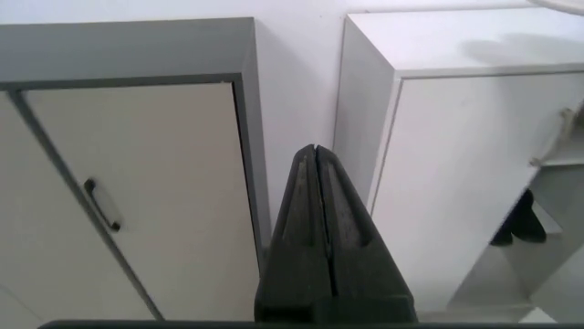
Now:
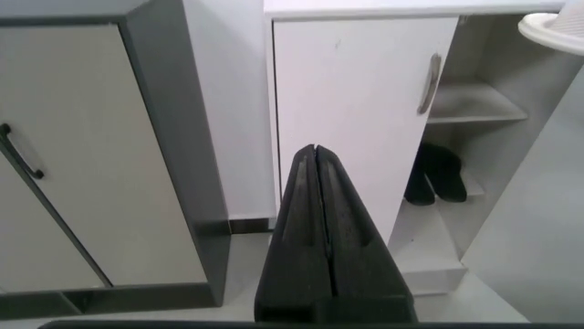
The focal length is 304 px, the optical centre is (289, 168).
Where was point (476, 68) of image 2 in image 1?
hidden
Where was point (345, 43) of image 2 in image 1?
[474, 100]
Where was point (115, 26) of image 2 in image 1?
[228, 84]
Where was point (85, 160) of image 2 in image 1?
[166, 213]
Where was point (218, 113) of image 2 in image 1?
[277, 145]
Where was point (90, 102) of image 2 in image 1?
[185, 159]
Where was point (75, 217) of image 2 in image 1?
[143, 265]
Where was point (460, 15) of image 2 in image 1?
out of view
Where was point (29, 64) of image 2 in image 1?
[128, 123]
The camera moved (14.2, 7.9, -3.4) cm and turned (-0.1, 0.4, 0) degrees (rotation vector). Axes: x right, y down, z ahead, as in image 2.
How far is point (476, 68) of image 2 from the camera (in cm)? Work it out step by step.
Same point in image 1: hidden, so can't triangulate
Depth by eye ~ 68.5 cm
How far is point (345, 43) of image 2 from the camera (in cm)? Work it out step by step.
Same point in image 1: (474, 100)
Lens distortion: small
With the camera's turn undone = (474, 100) rotated by (0.1, -0.4, 0) degrees = (471, 100)
Shift in x = 471 - 345 = 126 px
Pixels from centre = 471 - 289 = 182 px
Depth = (focal length * move right - pixels from centre * move ahead) / shift = (304 * 14.2 - 182 * (-3.4)) / 126 = (4316.8 - (-618.8)) / 126 = 4935.6 / 126 = 39.2 cm
